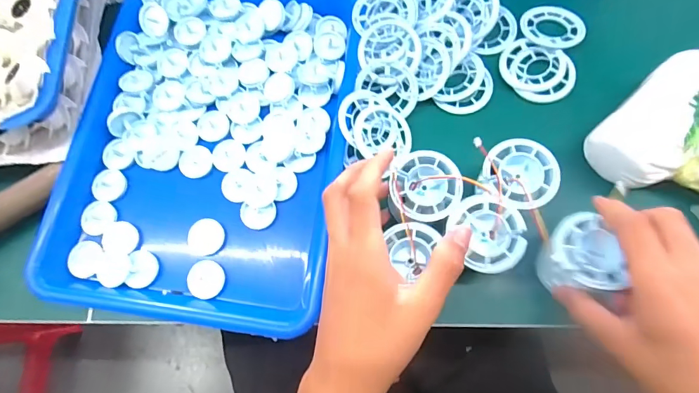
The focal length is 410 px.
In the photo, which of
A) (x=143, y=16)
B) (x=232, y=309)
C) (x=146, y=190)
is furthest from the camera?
(x=143, y=16)

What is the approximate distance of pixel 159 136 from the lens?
1.272ft

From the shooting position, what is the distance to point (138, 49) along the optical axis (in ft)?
1.346

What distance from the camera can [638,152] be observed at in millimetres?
315

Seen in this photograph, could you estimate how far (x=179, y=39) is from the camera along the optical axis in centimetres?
41.2

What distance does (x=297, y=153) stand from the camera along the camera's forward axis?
0.371 m

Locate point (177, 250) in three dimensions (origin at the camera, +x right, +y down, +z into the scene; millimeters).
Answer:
(-154, 48, 363)

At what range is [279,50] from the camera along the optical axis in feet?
1.320

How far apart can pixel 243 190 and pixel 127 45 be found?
0.645 ft

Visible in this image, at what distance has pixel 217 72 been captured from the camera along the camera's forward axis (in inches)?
15.81

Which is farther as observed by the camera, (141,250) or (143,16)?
(143,16)

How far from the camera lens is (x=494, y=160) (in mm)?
315

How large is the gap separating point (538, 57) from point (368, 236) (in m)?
0.260

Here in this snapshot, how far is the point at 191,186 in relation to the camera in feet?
1.231

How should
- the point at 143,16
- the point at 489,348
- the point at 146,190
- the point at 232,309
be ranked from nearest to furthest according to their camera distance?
the point at 232,309 < the point at 146,190 < the point at 143,16 < the point at 489,348

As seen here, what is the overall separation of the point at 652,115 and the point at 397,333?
0.854ft

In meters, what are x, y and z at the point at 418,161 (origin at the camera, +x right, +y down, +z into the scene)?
(0.054, -0.027, 0.317)

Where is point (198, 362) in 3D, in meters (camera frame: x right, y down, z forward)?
(-0.388, 0.429, 1.046)

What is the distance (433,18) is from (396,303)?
0.278 meters

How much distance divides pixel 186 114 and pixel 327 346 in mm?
263

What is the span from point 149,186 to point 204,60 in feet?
0.443

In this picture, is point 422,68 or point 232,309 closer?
point 232,309

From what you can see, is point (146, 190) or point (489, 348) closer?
point (146, 190)
